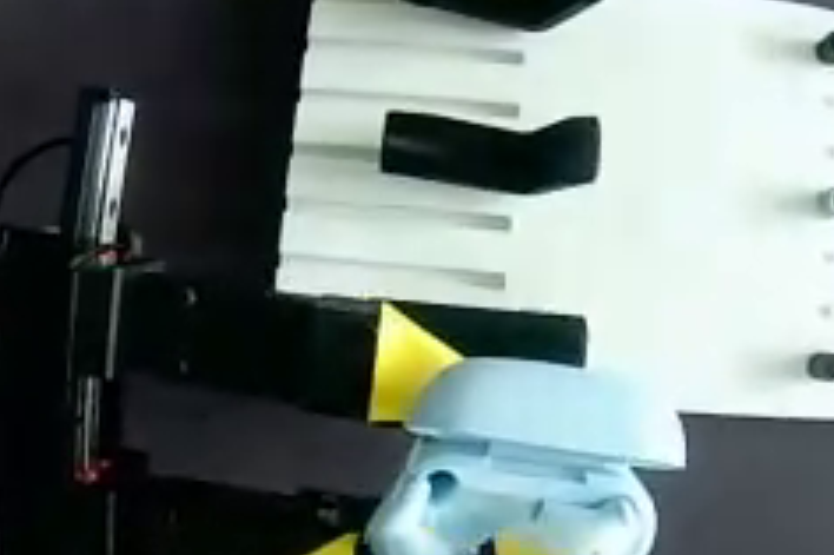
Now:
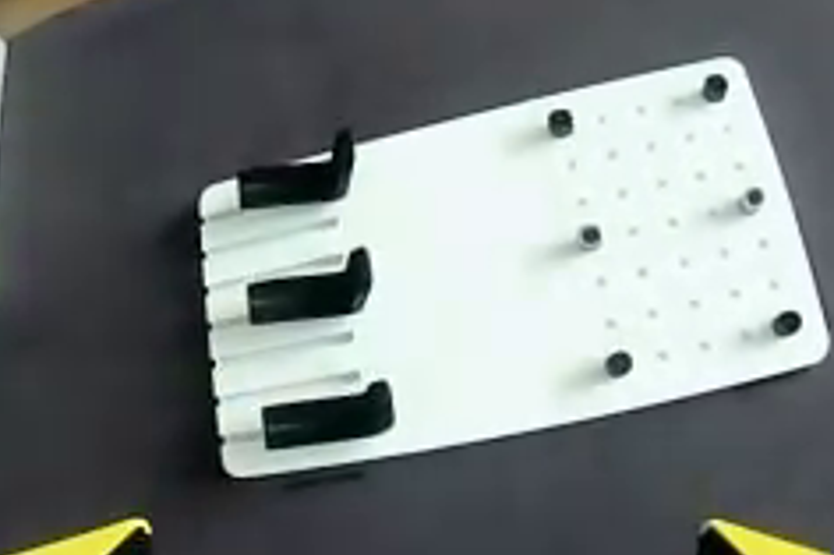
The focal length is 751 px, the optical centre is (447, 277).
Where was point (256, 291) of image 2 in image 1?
[395, 124]
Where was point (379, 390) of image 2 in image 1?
[569, 324]
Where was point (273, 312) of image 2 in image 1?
[413, 161]
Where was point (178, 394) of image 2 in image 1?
[201, 227]
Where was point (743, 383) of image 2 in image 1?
out of view
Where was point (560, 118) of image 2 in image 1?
out of view
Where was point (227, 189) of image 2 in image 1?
out of view
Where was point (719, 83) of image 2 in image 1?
out of view
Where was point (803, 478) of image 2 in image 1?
out of view
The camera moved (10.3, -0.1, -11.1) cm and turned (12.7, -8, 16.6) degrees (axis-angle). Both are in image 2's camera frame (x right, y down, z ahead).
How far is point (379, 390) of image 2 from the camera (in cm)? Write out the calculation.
Same point in image 1: (569, 324)
Lens distortion: small
Corrected for the turn = (569, 324) rotated by (-12.7, 8, -16.6) degrees = (719, 443)
Disparity in x = 719 - 379 = 340 px
Pixels from centre = 719 - 447 = 272 px
Depth = (focal length * move right - pixels from centre * move ahead) / disparity = (751 * 10.3 - 272 * (-11.1)) / 340 = (7735.3 - (-3019.2)) / 340 = 10754.5 / 340 = 31.6 cm
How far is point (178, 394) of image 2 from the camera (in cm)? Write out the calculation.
Same point in image 1: (201, 227)
Lens distortion: too large to triangulate
Depth by eye: about 38.0 cm
